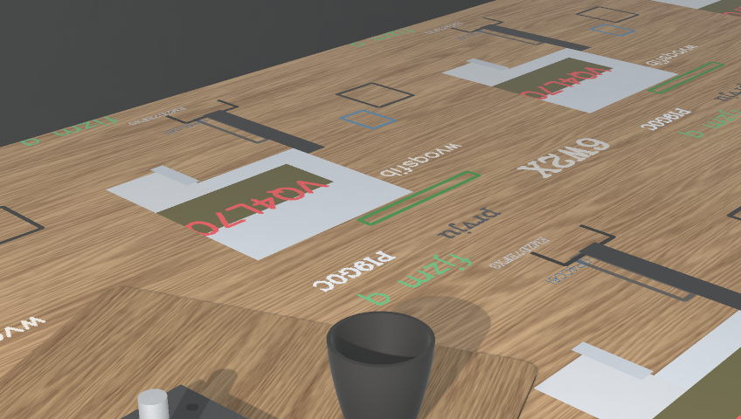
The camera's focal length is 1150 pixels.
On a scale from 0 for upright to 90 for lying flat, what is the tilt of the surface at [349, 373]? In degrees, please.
5°
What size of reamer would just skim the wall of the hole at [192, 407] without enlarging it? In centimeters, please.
0.6 cm
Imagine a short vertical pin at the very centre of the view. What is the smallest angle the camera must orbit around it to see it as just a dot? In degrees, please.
66°
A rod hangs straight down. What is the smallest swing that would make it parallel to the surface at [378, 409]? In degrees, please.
12°
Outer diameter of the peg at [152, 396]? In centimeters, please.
1.2 cm
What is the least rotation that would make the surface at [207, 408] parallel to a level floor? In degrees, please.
0°
